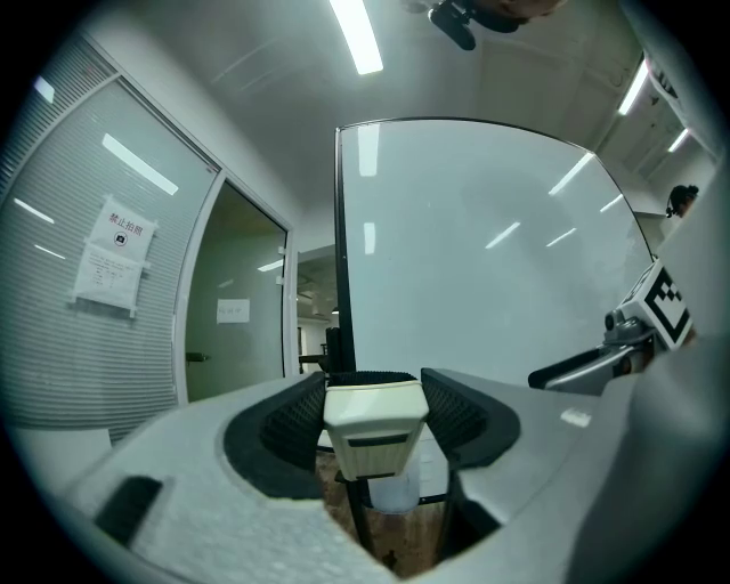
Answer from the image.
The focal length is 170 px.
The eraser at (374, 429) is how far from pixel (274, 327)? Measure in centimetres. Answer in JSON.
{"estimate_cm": 161.7}
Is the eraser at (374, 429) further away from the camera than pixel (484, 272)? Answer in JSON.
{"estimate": false}
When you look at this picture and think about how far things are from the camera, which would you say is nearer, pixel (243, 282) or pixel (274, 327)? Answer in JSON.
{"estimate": "pixel (243, 282)"}
